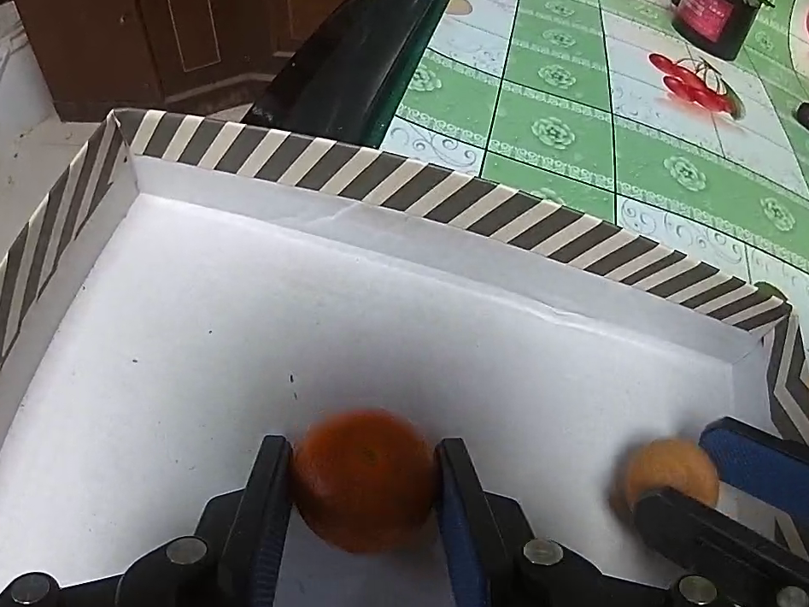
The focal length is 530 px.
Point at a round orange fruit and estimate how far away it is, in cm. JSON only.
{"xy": [364, 474], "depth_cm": 10.4}
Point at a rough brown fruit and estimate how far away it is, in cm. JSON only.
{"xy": [667, 463], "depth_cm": 11.7}
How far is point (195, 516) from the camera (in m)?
0.12
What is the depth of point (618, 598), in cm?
6.9
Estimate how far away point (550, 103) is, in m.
0.23
